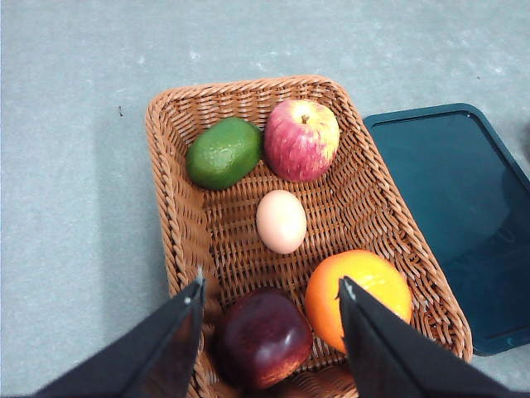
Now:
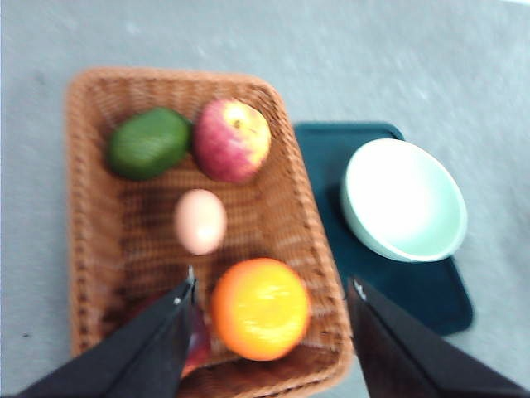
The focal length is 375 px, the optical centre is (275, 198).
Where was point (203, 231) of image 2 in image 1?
[287, 230]
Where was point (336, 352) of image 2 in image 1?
[454, 345]
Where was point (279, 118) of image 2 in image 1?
[346, 110]
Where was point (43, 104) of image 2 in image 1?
[126, 133]
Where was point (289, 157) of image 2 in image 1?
[362, 146]
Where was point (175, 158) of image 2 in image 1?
[249, 163]
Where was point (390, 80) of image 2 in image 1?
[457, 60]
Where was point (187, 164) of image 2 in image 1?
[260, 169]
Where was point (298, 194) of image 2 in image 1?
[378, 182]
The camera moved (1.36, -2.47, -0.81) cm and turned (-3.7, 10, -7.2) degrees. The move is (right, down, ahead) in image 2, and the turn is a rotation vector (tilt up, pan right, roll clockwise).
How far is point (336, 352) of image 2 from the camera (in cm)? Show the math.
Match in image 1: (454, 345)
Lens distortion: small
Without the rotation = (454, 345) rotated by (3.7, -10, 7.2) degrees = (360, 325)
Shift in y = 325 − 352 = -27 px
Pixels from centre = 325 − 198 = 127 px
Depth = (focal length × move down − pixels from centre × move ahead) ÷ shift = (375 × (-2.47) − 127 × (-0.81)) ÷ (-27) = (-926.25 − (-102.87)) ÷ (-27) = -823.38 ÷ (-27) = 30.5 cm
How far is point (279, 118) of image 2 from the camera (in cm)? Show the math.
Match in image 1: (346, 110)
Lens distortion: small
Without the rotation = (346, 110) rotated by (3.7, -10, 7.2) degrees = (292, 92)
Shift in y = 92 − 118 = -26 px
Pixels from centre = 92 − 198 = -106 px
Depth = (focal length × move down − pixels from centre × move ahead) ÷ shift = (375 × (-2.47) − (-106) × (-0.81)) ÷ (-26) = (-926.25 − 85.86) ÷ (-26) = -1012.11 ÷ (-26) = 38.9 cm
